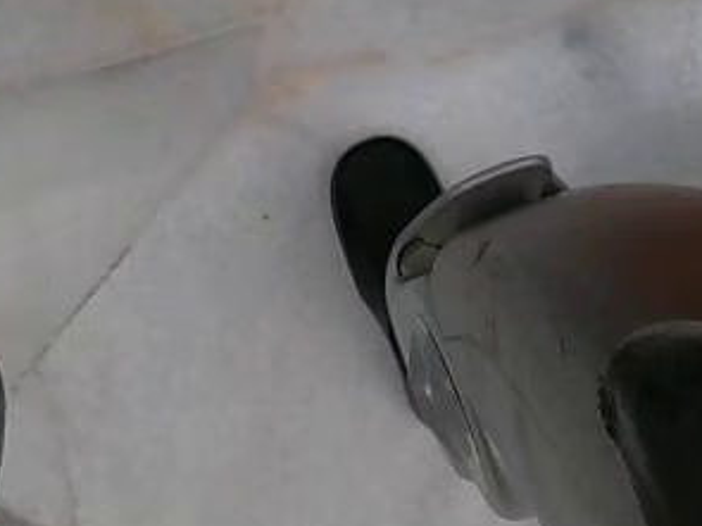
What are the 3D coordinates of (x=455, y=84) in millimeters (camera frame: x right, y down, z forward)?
(64, -108, 602)

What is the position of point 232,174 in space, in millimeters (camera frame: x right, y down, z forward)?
(-72, -55, 602)

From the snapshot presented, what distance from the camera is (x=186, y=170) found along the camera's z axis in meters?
0.600

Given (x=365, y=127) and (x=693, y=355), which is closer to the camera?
(x=693, y=355)

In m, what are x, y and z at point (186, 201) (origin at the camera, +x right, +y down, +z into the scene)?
(-0.101, -0.039, 0.603)

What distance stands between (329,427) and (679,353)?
53.7 cm

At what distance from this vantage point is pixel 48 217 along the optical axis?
599mm

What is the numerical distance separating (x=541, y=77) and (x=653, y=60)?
6.6 cm

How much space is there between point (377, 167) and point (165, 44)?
15.0 cm

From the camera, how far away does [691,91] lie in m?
0.610

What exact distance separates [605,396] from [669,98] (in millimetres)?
532

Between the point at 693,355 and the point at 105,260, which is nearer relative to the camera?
the point at 693,355

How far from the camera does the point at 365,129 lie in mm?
603

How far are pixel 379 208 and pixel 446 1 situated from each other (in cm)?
12.9

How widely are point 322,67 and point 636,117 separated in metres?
0.192

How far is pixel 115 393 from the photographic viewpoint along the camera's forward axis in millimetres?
616

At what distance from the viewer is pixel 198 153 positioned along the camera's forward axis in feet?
1.966

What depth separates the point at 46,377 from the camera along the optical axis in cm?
61.2

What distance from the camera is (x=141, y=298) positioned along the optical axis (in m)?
0.609

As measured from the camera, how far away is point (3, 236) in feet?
1.967
